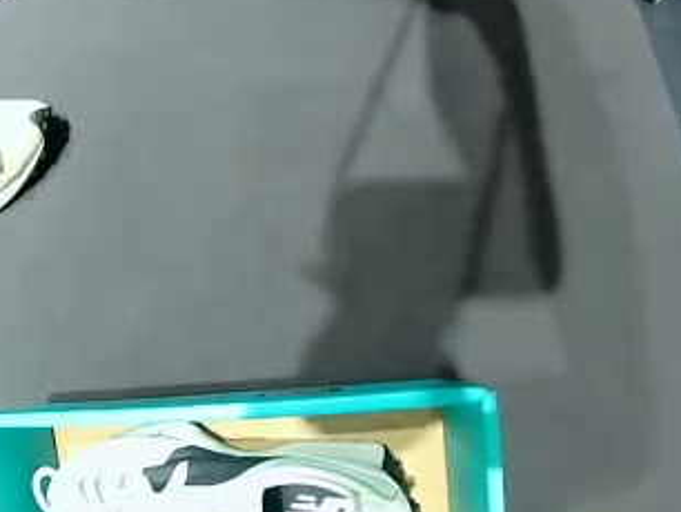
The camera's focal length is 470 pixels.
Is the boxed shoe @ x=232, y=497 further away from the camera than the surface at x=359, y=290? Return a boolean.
False

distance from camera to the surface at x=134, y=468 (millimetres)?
I'd say 286 mm.

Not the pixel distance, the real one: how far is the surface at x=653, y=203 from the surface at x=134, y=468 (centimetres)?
Looks like 49.9 cm.

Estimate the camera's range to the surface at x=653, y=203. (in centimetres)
It's 38.3 cm away.

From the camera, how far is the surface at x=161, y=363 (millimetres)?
I'd estimate 374 mm.

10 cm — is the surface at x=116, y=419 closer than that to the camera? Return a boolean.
False

